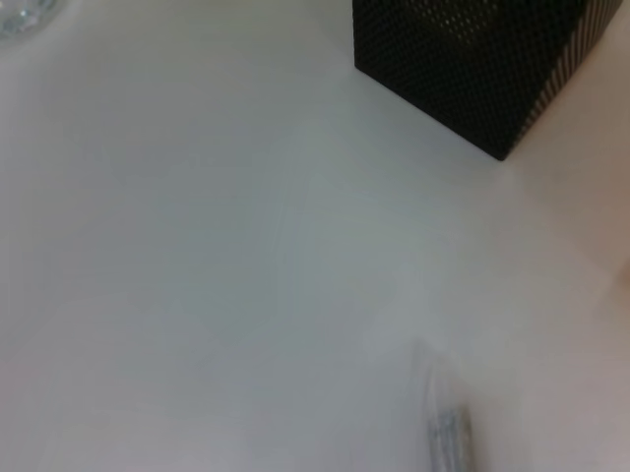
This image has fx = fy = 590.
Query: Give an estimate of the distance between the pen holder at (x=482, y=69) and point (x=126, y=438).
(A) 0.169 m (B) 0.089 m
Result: (A)
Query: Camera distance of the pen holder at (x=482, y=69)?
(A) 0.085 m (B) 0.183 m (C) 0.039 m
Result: (B)
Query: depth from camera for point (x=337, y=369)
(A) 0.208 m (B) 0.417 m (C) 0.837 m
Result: (A)
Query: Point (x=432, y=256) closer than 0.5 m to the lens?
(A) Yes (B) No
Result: (A)
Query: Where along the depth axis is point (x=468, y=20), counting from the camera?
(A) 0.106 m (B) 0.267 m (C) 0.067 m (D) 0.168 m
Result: (D)
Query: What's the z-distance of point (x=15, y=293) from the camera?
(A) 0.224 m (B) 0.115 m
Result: (A)
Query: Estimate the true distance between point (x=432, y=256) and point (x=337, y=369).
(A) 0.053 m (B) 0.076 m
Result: (A)
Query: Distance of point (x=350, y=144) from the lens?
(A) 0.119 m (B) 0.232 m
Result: (B)
